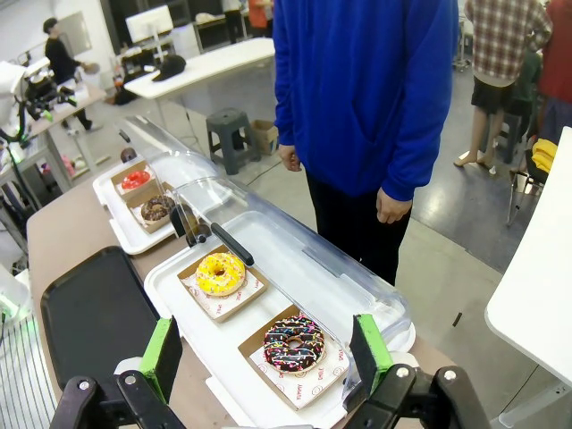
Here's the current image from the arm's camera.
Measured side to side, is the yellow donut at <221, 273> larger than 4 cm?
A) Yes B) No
A)

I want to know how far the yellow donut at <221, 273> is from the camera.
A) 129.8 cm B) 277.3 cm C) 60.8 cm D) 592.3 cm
C)

